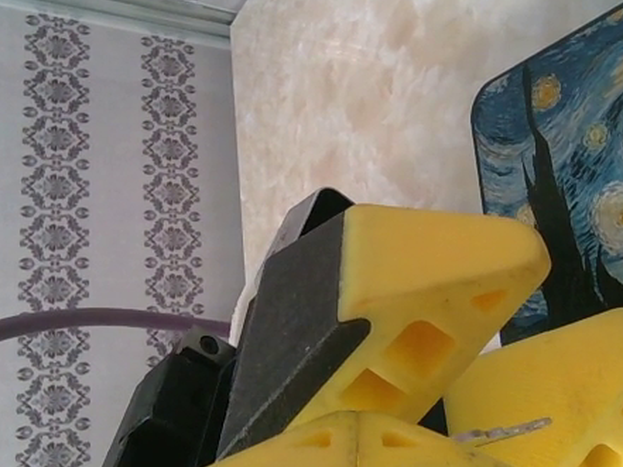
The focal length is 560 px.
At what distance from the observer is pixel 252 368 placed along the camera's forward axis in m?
0.108

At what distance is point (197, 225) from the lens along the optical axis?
0.733m

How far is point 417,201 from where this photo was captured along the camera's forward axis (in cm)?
38.3

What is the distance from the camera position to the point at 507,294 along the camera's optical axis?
3.83 inches

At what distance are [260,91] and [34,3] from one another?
0.304 meters

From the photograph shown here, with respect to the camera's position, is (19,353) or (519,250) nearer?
(519,250)

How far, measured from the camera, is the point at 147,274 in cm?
69.2

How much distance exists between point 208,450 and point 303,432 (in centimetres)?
5.2

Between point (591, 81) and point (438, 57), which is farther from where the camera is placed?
point (438, 57)

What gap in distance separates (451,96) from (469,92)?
1.7 cm

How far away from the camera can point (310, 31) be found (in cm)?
53.6

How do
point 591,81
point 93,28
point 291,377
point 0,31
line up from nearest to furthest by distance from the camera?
point 291,377, point 591,81, point 0,31, point 93,28

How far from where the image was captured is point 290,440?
8.0 cm

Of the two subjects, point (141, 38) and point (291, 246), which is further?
point (141, 38)

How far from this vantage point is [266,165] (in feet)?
2.067

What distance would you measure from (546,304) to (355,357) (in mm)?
128

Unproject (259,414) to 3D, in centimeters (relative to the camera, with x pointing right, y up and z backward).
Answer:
(-0.9, -3.1, -9.6)

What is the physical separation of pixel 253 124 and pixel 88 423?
38.3 centimetres

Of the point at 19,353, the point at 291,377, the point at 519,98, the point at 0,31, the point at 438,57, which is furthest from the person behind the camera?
the point at 0,31

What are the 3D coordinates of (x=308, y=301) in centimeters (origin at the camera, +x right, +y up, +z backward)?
(0.0, -1.3, -10.6)

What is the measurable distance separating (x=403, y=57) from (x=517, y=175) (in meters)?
0.220

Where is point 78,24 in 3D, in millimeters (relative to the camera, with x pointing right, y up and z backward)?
(-293, 264, -721)

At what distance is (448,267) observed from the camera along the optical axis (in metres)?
0.097
